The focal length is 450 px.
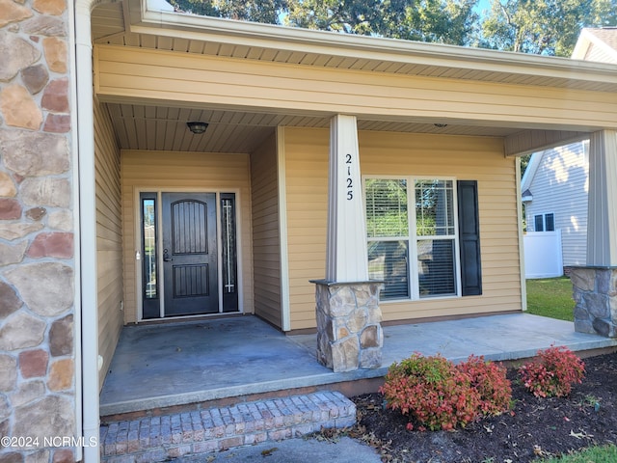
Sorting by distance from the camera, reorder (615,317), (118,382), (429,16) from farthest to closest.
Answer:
(429,16) > (615,317) > (118,382)

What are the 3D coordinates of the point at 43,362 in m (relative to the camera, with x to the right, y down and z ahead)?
(-1.36, 0.67, 2.29)

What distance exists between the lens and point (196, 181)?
21.3ft

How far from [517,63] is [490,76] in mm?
247

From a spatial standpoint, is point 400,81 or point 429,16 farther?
point 429,16

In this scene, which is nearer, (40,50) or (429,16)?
(40,50)

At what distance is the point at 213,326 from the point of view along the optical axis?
5.82 meters

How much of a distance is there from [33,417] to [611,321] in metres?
5.22

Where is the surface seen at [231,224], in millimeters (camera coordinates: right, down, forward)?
(-1149, -108, 6676)

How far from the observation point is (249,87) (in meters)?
3.60

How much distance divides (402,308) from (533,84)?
2990mm

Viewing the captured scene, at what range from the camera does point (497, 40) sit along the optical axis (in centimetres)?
1992

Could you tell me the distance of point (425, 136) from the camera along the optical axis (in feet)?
19.9

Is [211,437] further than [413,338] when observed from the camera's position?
No

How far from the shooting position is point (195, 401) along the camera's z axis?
126 inches

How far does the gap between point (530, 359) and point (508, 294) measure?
2232 millimetres

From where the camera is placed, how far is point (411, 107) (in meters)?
4.07

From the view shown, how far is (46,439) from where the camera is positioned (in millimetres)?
2270

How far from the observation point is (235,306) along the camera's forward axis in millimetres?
6625

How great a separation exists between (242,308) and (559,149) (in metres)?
12.4

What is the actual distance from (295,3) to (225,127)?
500 inches

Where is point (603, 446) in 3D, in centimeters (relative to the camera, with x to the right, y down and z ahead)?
(187, 136, 282)

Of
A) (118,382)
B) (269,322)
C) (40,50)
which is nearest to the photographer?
(40,50)
